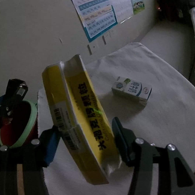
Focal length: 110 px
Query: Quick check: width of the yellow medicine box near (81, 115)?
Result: approx. 42 millimetres
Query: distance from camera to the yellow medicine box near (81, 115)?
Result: approx. 96 millimetres
